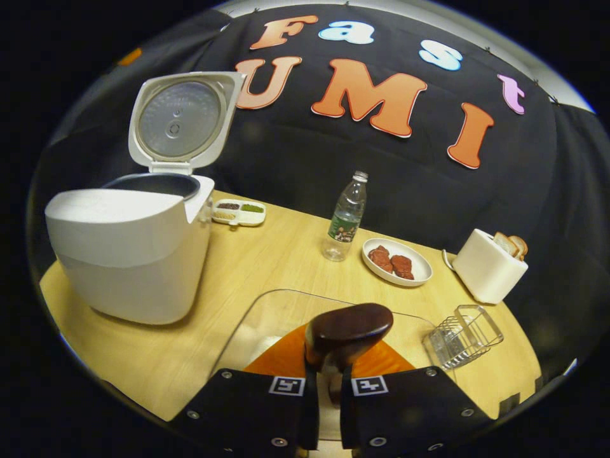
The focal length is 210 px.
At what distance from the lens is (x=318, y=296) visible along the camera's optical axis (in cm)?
34.5

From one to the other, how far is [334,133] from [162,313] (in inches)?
28.77

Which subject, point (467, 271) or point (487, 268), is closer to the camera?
point (487, 268)

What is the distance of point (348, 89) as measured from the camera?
53.8 centimetres

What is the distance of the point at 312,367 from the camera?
0.256 feet

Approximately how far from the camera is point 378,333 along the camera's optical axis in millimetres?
65

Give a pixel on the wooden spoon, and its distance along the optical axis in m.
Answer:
(347, 331), 0.067 m

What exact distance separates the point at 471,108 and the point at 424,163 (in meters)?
0.36

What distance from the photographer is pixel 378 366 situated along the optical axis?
7.4cm

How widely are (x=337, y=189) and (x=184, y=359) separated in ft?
2.41

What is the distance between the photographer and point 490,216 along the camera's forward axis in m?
0.62

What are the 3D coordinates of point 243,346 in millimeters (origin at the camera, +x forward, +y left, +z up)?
(219, 86, -174)

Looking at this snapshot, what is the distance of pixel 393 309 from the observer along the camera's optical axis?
33.6 cm

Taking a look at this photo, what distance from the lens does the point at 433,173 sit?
62.3 centimetres

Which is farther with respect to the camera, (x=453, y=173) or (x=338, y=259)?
(x=453, y=173)

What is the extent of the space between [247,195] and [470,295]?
921 mm

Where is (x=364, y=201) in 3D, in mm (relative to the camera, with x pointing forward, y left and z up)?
(416, -125, 67)

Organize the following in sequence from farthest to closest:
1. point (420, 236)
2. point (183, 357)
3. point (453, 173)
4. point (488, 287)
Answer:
point (420, 236), point (453, 173), point (488, 287), point (183, 357)
